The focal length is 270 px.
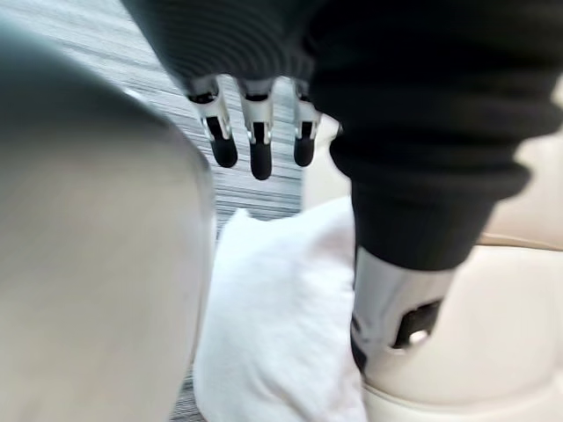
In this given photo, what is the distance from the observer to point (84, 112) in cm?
13.0

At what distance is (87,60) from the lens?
48.8 cm

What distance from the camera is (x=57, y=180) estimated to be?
12.6cm

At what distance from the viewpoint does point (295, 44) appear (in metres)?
0.06

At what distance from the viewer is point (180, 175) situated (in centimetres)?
16.8

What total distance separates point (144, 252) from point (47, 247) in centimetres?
3.1

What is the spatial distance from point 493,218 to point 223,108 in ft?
1.05

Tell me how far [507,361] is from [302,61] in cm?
36.7

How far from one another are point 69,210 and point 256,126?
0.10m

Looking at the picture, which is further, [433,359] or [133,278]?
[433,359]

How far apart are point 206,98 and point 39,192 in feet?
0.24

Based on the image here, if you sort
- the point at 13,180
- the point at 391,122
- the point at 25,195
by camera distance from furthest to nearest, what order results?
the point at 13,180
the point at 25,195
the point at 391,122

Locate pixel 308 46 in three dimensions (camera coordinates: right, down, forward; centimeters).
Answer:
(0.4, -4.0, 6.2)

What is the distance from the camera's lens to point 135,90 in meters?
0.52

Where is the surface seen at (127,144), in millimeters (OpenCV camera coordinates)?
(-87, -40, 145)

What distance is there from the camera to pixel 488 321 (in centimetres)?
28.3

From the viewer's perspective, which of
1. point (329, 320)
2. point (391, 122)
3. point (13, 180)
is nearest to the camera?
point (391, 122)

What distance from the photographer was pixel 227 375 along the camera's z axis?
330 mm

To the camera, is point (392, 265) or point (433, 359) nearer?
point (392, 265)

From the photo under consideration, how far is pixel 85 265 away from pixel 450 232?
12.0 cm

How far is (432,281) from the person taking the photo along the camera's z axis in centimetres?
6.9

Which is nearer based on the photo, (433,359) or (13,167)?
(13,167)

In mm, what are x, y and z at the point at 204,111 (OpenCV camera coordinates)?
(-43, -55, 136)
